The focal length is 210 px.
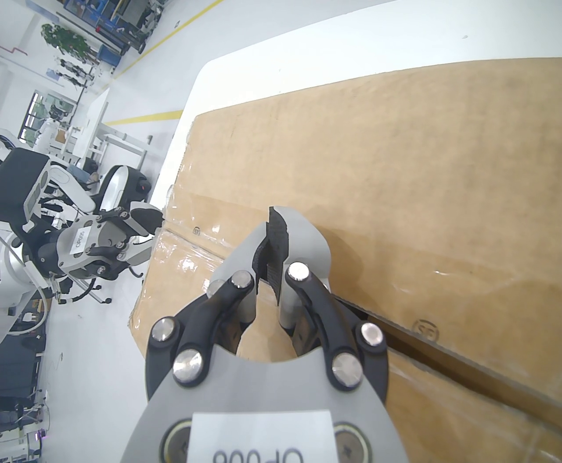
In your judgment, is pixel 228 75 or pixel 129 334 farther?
pixel 129 334

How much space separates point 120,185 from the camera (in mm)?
1878

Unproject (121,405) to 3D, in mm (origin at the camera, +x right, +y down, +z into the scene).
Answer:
(-1321, 1604, 1641)

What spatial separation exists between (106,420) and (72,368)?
1329 mm

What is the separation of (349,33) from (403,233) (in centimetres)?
36.7

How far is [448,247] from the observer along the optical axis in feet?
0.340

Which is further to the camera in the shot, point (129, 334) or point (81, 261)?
point (129, 334)

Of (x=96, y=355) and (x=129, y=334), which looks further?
(x=96, y=355)

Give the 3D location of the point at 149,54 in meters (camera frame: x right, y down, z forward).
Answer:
(-2.138, -2.825, 3.379)

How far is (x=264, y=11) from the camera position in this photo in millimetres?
1627

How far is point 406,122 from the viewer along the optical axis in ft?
0.424

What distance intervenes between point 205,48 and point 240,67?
88.81 inches

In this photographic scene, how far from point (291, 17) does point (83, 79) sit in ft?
24.225

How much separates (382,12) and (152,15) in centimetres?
571.0

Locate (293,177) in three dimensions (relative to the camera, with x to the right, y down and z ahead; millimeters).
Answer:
(15, -35, 170)

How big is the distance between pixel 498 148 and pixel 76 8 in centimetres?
726.5

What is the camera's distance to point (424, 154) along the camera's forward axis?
0.120 metres

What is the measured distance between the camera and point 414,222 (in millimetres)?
115

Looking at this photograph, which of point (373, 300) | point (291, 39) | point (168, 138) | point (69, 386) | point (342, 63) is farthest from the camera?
point (69, 386)

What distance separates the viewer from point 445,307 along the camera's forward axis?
0.321ft

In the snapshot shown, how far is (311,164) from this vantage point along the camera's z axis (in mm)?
164

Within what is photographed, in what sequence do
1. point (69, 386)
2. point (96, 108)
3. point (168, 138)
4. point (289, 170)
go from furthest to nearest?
point (69, 386)
point (168, 138)
point (96, 108)
point (289, 170)

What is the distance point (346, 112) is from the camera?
0.156 metres
